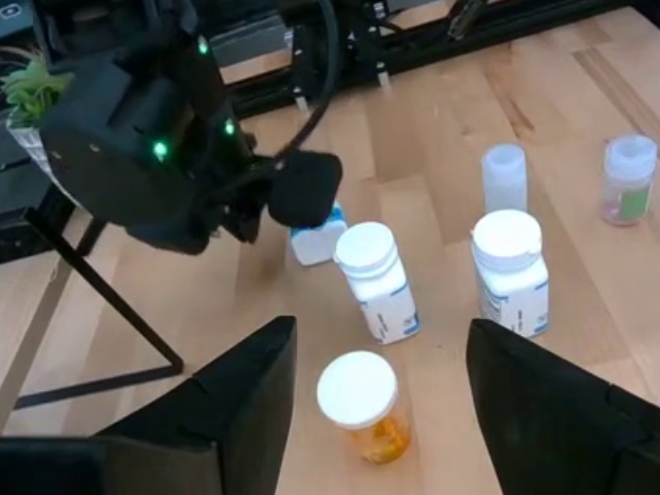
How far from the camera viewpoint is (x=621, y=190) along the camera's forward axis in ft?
1.188

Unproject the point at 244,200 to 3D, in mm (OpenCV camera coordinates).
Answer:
(-63, -35, 376)

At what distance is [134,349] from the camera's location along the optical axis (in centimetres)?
45.3

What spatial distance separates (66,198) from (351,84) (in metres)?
0.393

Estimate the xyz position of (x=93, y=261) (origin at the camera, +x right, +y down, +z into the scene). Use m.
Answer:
(-0.261, 0.016, 0.564)

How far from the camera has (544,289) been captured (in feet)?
1.032

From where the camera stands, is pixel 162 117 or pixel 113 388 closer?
pixel 162 117

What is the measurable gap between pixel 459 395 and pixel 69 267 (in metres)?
0.263

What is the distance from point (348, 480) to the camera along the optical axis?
1.037ft

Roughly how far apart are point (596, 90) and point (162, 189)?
0.453 meters

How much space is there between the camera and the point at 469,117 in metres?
0.541

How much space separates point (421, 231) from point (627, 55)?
0.316m

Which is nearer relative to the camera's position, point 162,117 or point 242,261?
point 162,117

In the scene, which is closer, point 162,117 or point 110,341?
point 162,117

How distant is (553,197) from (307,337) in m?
0.238

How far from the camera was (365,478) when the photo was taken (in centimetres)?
31.4

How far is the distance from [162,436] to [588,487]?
53 millimetres

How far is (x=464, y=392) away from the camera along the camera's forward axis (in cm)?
33.3

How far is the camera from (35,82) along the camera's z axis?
1.818ft

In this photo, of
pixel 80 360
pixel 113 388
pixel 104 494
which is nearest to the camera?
pixel 104 494

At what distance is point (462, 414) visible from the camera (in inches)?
12.73

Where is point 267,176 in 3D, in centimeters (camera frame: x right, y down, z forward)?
(-4.5, -5.2, 37.5)

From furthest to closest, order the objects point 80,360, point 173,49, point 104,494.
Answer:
1. point 80,360
2. point 173,49
3. point 104,494
